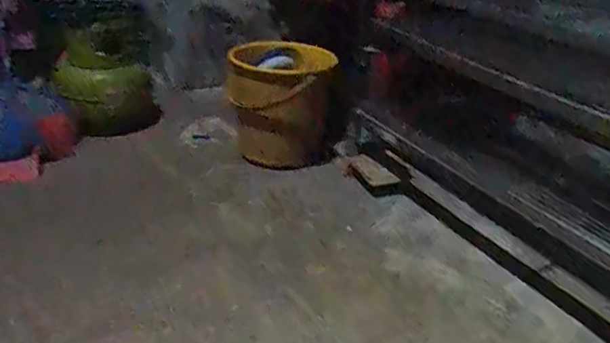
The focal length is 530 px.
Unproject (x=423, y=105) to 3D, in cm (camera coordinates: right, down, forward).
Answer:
(29.3, -16.4, 131.8)

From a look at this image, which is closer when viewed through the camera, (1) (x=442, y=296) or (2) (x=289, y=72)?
(1) (x=442, y=296)

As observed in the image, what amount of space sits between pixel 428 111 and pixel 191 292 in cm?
70.2

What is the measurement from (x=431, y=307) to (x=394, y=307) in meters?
0.07

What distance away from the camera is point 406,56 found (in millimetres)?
1264

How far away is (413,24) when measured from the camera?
4.042ft

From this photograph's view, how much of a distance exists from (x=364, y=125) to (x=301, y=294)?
2.003ft

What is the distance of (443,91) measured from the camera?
50.67 inches

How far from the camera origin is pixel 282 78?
118.6cm

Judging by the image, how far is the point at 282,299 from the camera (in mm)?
861

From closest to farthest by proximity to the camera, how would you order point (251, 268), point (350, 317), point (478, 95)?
point (350, 317), point (251, 268), point (478, 95)

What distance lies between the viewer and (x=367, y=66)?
1.29 m

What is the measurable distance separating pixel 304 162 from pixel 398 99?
29.1 cm

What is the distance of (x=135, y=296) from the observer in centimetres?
102.9

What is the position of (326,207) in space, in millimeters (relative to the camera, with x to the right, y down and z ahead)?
(46, 78, 1148)

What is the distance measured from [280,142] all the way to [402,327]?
1.942 feet

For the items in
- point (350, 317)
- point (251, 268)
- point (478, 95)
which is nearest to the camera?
point (350, 317)

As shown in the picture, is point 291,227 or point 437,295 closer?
point 437,295

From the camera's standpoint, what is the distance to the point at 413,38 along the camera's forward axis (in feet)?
4.07

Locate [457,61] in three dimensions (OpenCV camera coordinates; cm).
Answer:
(35.9, -26.0, 125.5)

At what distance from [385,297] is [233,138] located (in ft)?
1.81

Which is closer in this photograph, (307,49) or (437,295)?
(437,295)

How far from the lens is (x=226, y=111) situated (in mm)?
1170
